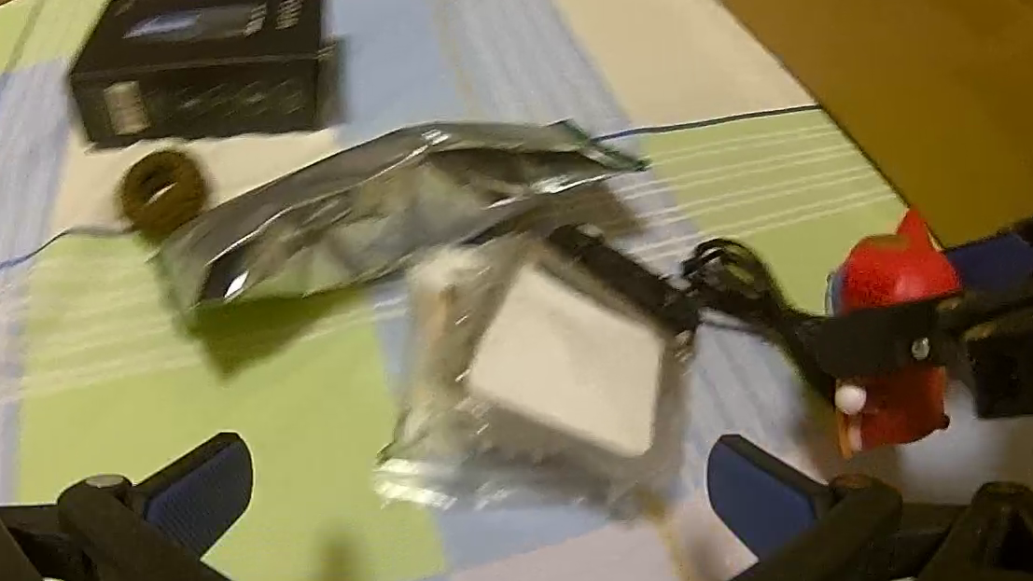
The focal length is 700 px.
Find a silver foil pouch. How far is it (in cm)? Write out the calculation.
Location: (357, 214)
Endpoints: (372, 140), (419, 254)
Apparent size = √((419 - 372)² + (254 - 140)²) = 123 px
True size ≈ 4.6 cm
Distance from the camera = focal length × true size / apparent size = 700 × 4.6 / 123 = 26.2 cm
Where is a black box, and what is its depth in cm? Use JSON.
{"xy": [238, 57], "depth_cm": 29.1}
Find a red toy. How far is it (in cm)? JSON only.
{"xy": [897, 268], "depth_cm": 17.2}
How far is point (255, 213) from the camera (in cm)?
23.3
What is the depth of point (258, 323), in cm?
25.7
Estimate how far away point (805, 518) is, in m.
0.097
